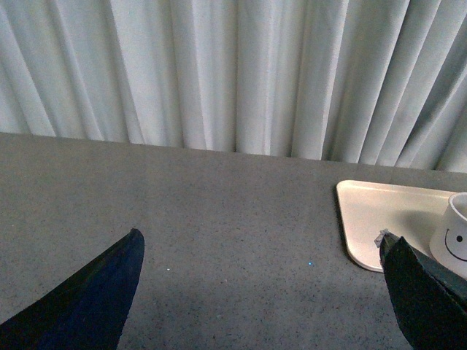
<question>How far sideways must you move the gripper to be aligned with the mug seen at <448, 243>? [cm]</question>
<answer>28 centimetres to the right</answer>
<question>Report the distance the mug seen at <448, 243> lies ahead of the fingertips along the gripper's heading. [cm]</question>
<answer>21 centimetres</answer>
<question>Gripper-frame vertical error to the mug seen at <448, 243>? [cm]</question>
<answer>20 centimetres down</answer>
